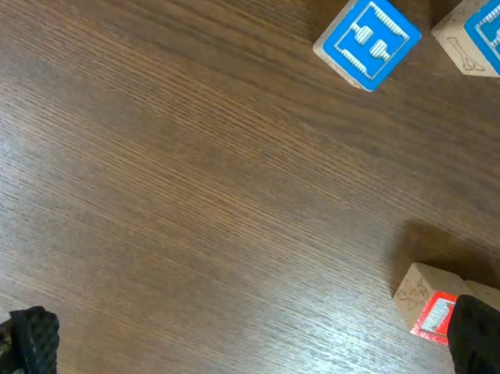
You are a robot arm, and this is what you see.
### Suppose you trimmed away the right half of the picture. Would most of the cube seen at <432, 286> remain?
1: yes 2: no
2

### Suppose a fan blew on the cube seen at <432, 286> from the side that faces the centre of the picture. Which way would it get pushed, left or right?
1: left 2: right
2

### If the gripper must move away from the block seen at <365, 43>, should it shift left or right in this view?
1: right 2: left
2

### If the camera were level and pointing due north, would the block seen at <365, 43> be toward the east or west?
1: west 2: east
2

